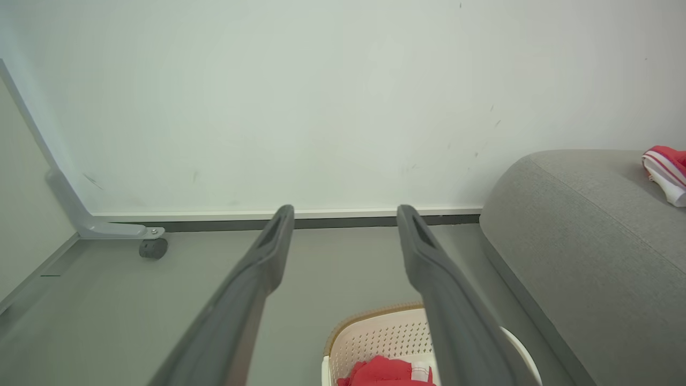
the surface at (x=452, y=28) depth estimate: 0.54 meters.
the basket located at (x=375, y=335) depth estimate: 0.46 meters.
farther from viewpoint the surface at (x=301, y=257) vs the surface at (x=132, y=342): The surface at (x=301, y=257).
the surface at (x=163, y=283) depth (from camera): 0.61 meters.
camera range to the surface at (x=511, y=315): 0.60 meters.
